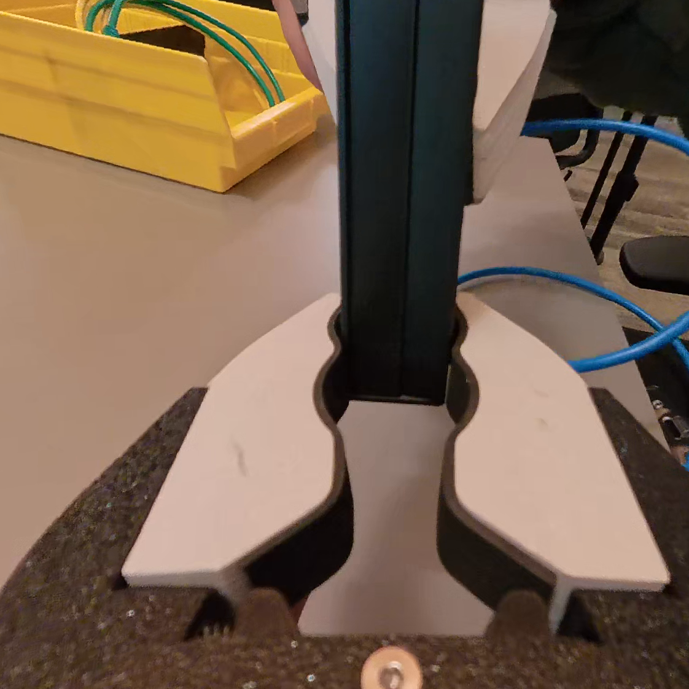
Point (410, 119) appears at a camera distance of 0.09 metres.
Relative to the camera, the yellow bin at (59, 95) sits at a depth of 0.41 metres.
From the black switch at (406, 167) to the yellow bin at (59, 95) it is 0.43 metres.
The black switch at (406, 167) sits 0.09 metres from the camera.
The real-world distance between point (547, 490) and point (309, 328) is approximately 0.06 metres.
